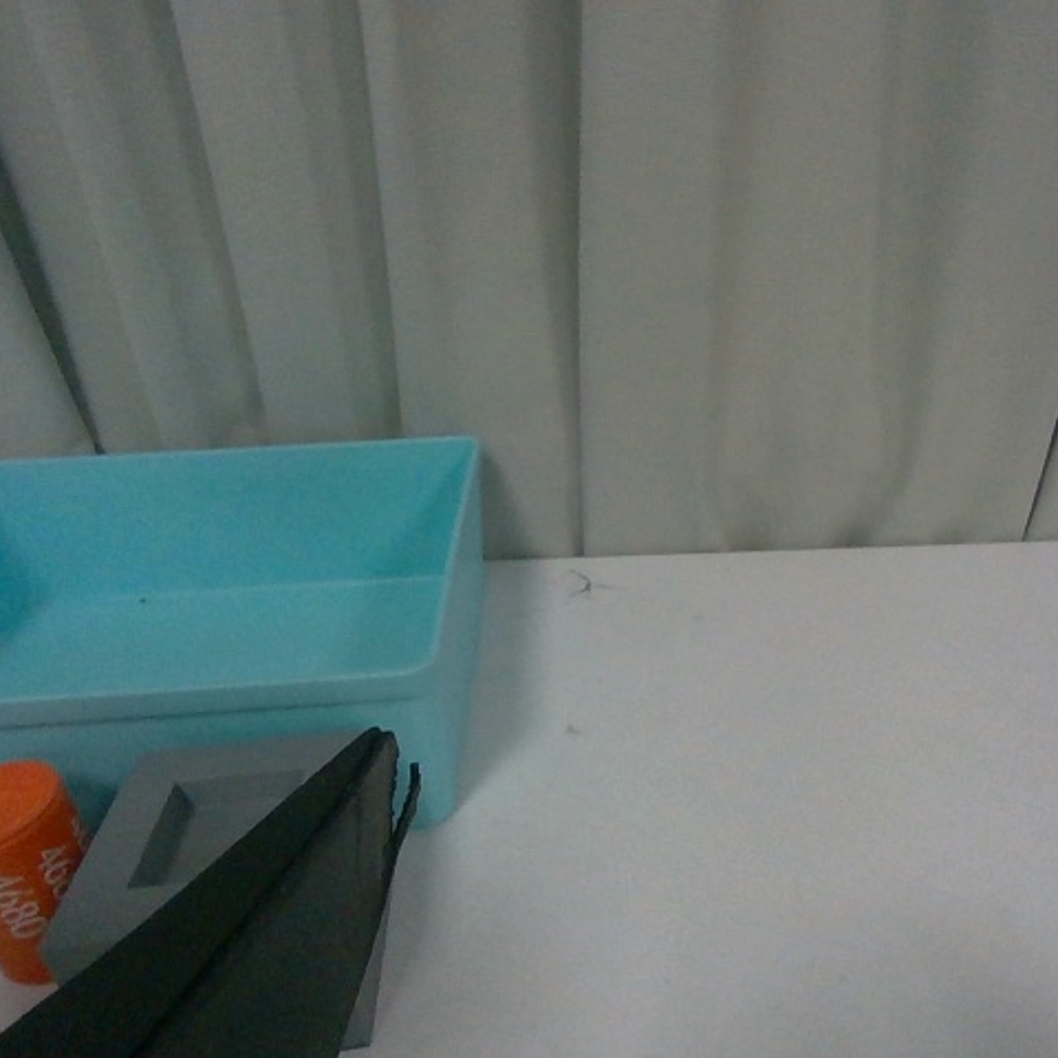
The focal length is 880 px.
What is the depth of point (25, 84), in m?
0.45
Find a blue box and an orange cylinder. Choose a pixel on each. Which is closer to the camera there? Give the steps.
Blue box: at (164, 600), depth ≈ 57.9 cm
Orange cylinder: at (12, 827), depth ≈ 32.0 cm
Compare the depths: 32.0 < 57.9
Answer: orange cylinder
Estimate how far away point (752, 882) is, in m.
0.40
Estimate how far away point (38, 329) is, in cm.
52.7
